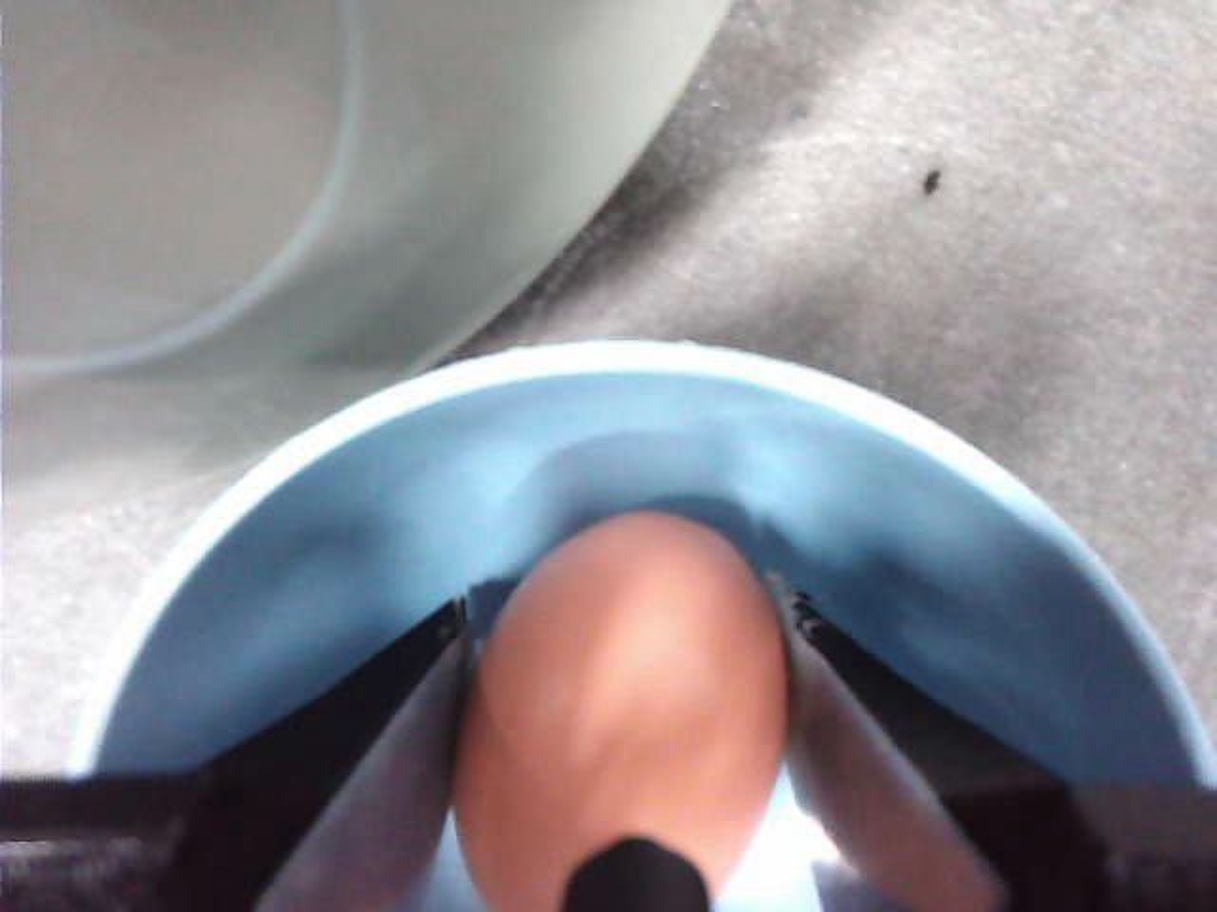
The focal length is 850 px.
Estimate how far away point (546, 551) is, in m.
0.128
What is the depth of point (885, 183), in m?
0.139
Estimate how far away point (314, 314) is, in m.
0.143
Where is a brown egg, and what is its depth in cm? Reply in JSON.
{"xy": [628, 707], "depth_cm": 9.8}
